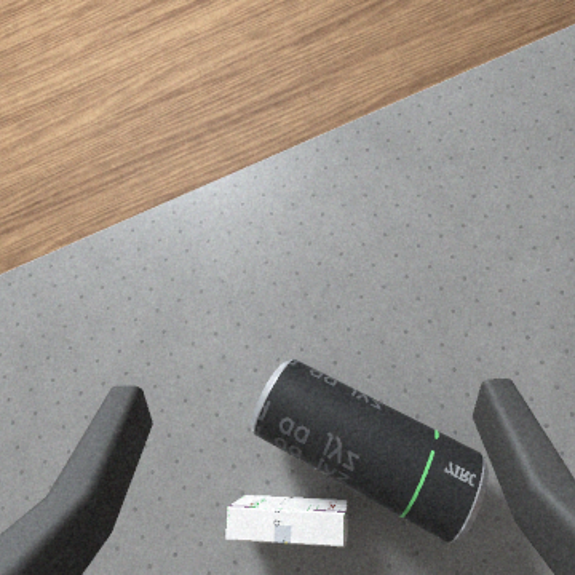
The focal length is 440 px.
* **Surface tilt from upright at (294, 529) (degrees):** 90
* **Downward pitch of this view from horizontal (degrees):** 71
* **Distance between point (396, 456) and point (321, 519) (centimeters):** 6
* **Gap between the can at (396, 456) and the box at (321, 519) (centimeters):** 1
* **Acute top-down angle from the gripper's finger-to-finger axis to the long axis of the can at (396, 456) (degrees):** 28
